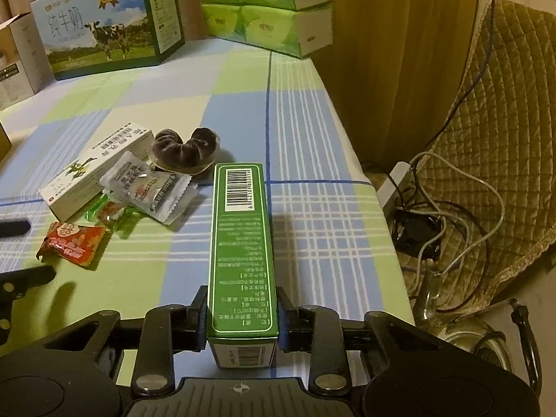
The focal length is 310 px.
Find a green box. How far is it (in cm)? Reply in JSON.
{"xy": [242, 311], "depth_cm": 11.6}
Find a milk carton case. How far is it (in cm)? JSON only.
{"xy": [118, 18], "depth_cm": 41.6}
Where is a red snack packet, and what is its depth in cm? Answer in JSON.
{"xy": [74, 243], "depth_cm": 22.3}
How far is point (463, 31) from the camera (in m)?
0.488
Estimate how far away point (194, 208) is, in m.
0.252
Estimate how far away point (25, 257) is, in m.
0.234
